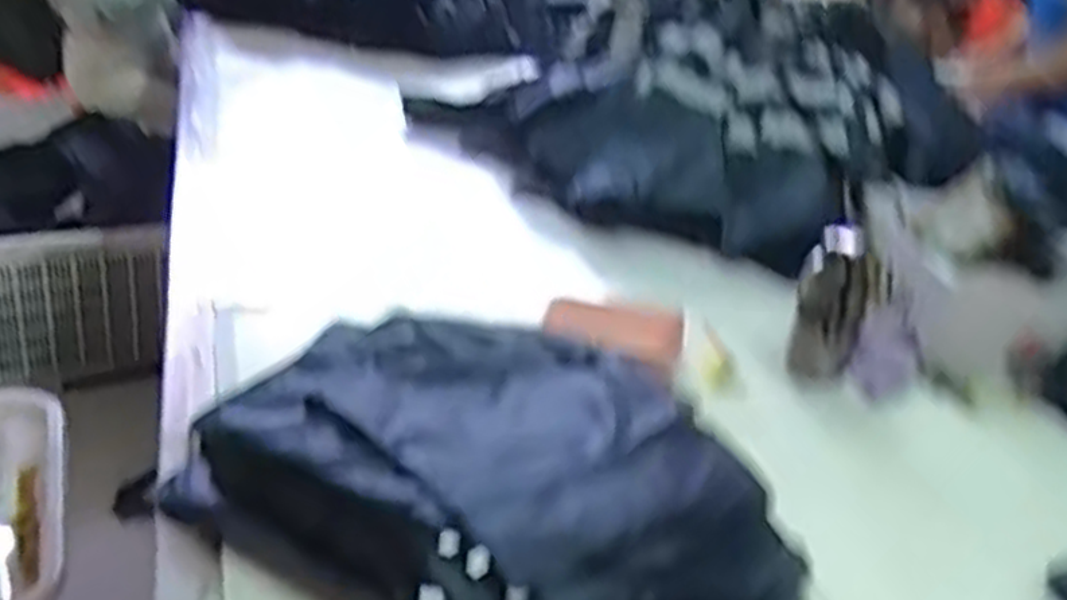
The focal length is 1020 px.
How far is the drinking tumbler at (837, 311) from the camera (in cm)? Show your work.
Endpoints: (864, 232), (786, 369)
True size ≈ 17.8 cm
Size in pixels = √((864 - 786)² + (369 - 232)²) = 158 px
Depth = focal length · true size / size in pixels = 1020 · 17.8 / 158 = 114.9 cm
